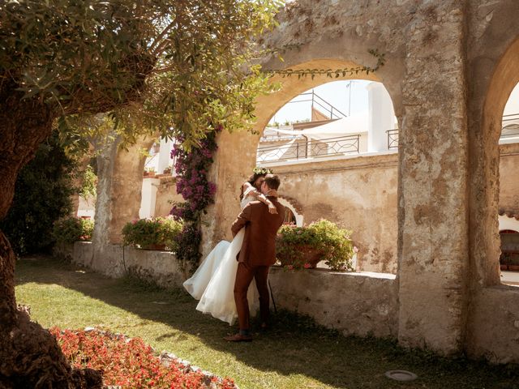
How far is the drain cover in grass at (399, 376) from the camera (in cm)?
383.2
